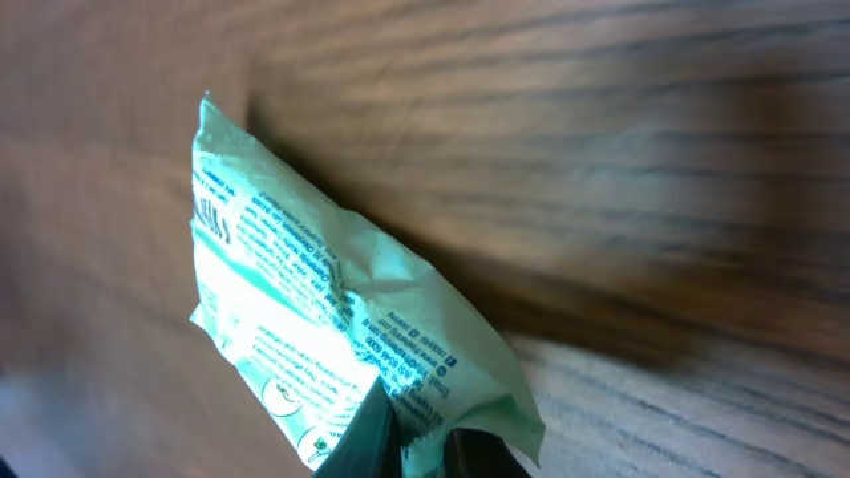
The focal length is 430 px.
the packet at (328, 312) offset left or right (cm; positive means right): -2
